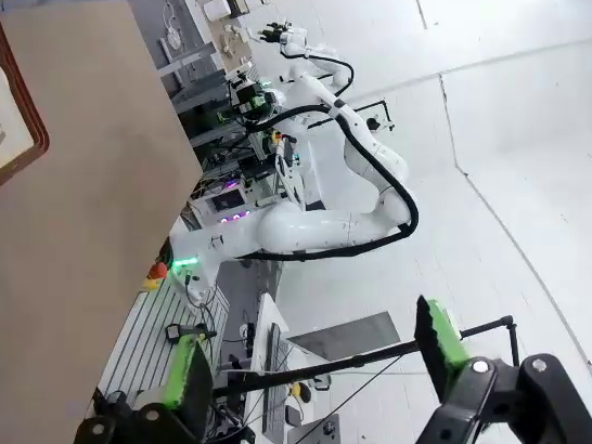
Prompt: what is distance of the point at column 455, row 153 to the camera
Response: 3613 millimeters

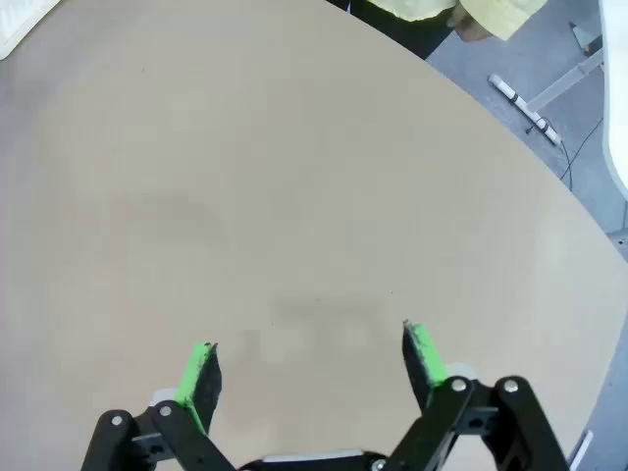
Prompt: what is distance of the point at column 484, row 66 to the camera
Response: 1335 millimeters

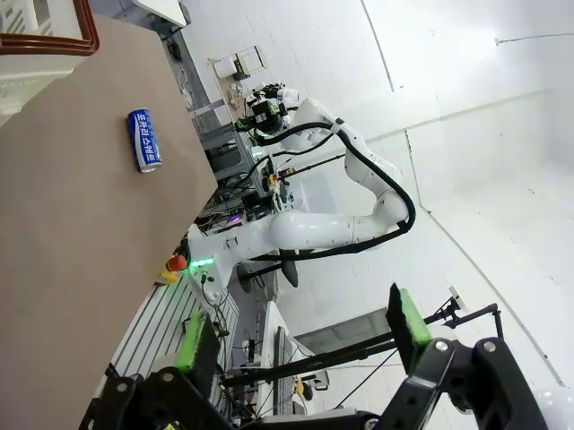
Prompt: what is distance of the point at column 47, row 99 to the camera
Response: 388 millimeters

